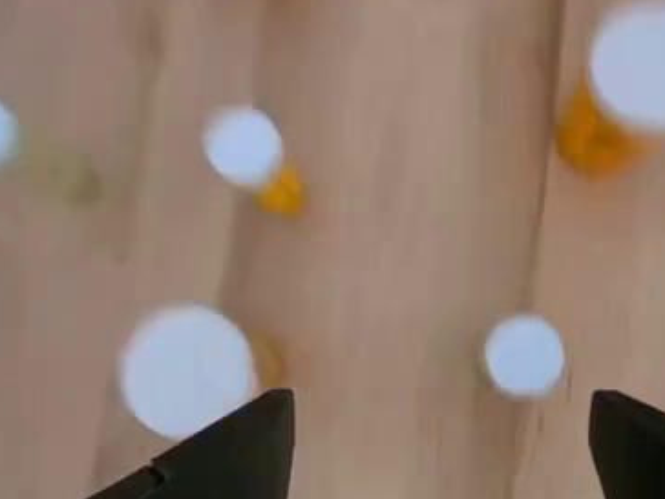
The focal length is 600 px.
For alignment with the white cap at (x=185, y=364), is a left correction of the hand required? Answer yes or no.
yes
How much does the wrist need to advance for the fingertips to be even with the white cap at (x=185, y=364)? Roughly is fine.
around 9 cm
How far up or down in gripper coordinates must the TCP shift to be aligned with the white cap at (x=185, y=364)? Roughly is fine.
3 cm down
